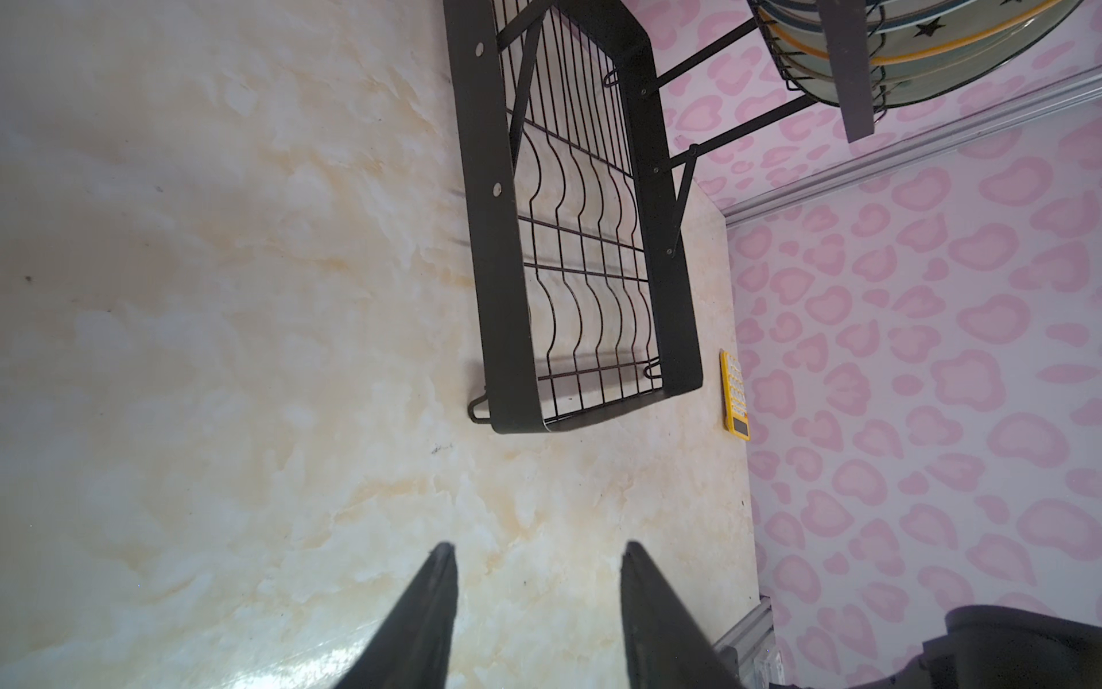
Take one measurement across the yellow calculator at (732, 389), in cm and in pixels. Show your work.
True size ~ 14.2 cm
Opposite edges: (729, 352), (737, 436)
Size in the image = sqrt((737 - 729)**2 + (436 - 352)**2) = 84 px
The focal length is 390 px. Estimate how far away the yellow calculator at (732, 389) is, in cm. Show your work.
Distance = focal length * true size / size in the image = 390 * 14.2 / 84 = 65.9 cm
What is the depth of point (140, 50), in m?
0.18
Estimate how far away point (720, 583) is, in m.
0.56
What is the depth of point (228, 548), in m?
0.18
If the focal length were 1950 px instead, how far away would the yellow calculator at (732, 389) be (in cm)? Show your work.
Distance = focal length * true size / size in the image = 1950 * 14.2 / 84 = 329.6 cm
